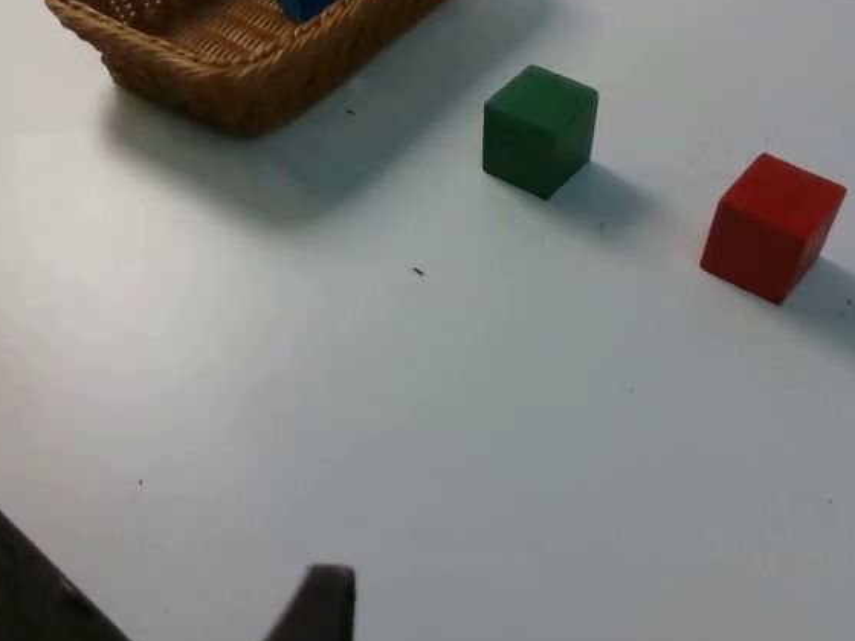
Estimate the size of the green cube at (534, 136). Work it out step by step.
Actual span: about 7.0 cm
Edges: (514, 185), (561, 75)
Span in pixels = sqrt((561 - 514)^2 + (185 - 75)^2) = 120 px
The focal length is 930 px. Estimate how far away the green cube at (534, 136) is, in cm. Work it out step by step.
Distance = focal length * actual span / span in pixels = 930 * 7.0 / 120 = 54.2 cm
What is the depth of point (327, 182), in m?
0.59
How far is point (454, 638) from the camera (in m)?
0.40
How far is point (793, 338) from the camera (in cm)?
49.9
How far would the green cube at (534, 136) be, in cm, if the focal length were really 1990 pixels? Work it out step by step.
Distance = focal length * actual span / span in pixels = 1990 * 7.0 / 120 = 116.1 cm
